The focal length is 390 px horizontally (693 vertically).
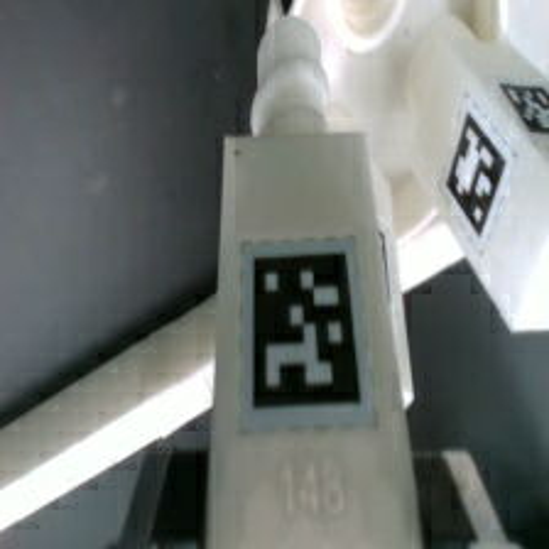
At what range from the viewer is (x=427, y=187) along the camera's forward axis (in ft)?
0.597

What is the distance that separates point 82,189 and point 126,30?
56mm

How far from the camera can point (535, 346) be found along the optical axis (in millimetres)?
306

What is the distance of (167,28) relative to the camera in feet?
0.577

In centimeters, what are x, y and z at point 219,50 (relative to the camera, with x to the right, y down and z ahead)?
(-2.8, -5.8, 18.3)

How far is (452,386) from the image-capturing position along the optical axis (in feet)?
1.017

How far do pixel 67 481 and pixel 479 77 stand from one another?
26.0cm

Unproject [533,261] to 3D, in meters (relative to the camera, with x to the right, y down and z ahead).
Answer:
(0.087, -0.002, 0.133)

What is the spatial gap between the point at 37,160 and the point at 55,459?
107 mm

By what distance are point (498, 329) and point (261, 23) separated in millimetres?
224

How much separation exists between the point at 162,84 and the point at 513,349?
279 millimetres

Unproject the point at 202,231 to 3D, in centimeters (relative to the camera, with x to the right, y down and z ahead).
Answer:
(-4.4, -1.2, 22.1)

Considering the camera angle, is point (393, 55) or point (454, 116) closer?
point (454, 116)

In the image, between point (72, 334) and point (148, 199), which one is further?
point (72, 334)

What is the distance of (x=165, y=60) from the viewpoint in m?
0.181

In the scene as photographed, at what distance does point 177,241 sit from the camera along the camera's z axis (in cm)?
22.1

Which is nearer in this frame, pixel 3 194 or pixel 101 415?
pixel 3 194

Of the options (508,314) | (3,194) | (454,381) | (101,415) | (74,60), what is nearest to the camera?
(508,314)

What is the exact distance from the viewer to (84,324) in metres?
0.234

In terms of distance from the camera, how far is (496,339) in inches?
11.64

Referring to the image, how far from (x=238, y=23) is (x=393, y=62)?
7.4cm

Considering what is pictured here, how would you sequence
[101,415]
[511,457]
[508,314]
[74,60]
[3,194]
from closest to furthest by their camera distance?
[508,314]
[74,60]
[3,194]
[101,415]
[511,457]

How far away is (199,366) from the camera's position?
8.74 inches
